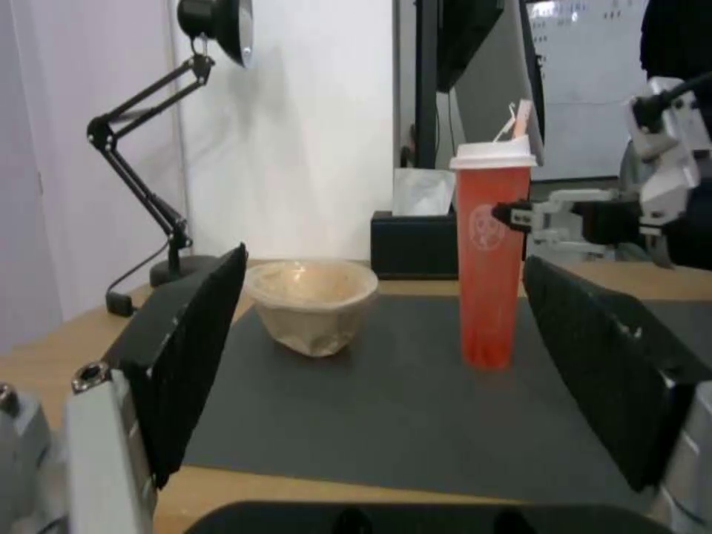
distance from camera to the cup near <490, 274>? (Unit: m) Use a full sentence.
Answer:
The cup near <490, 274> appears at a camera distance of 0.390 meters.
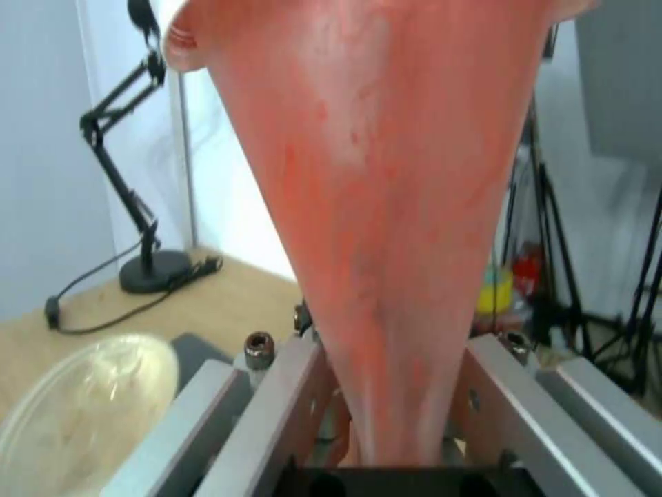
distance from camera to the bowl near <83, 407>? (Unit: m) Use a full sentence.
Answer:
The bowl near <83, 407> appears at a camera distance of 0.378 meters.
